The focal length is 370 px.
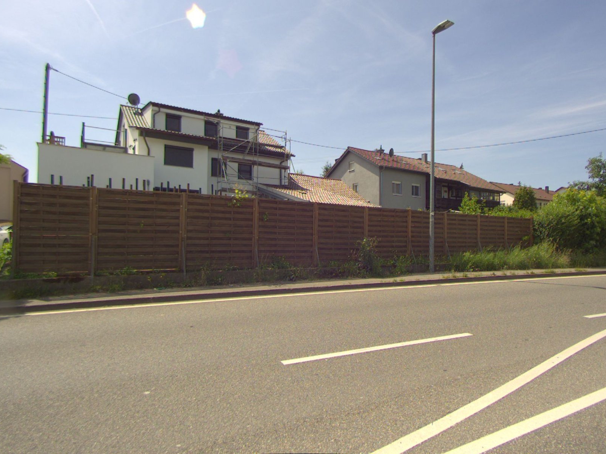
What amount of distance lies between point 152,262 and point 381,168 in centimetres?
3050

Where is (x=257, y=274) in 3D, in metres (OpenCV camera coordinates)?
(-1.17, 1.18, 9.61)

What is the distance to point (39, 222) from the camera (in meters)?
7.64

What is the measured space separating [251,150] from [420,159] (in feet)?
82.1

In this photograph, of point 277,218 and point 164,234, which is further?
point 277,218

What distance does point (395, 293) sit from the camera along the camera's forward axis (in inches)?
338

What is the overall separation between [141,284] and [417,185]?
115 ft

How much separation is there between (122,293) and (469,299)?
7146 millimetres

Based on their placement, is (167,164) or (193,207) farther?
(167,164)

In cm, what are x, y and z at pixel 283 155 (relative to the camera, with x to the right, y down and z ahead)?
(-138, -500, 2720)

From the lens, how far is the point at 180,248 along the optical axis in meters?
8.97

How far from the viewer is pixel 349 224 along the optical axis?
11565mm

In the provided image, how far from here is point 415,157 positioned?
45.0 meters

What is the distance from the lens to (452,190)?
139 feet

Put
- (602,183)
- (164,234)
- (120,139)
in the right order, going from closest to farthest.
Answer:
1. (164,234)
2. (602,183)
3. (120,139)

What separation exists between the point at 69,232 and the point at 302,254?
5.68m

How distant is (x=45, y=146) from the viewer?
677 inches

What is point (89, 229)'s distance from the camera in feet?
26.4

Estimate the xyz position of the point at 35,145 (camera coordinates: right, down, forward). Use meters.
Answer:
(-12.01, -3.53, 16.91)

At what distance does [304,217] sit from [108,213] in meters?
5.00

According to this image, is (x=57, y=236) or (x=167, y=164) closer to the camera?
(x=57, y=236)

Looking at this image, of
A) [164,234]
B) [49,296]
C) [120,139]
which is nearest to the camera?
[49,296]

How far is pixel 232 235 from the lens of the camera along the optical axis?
31.6ft
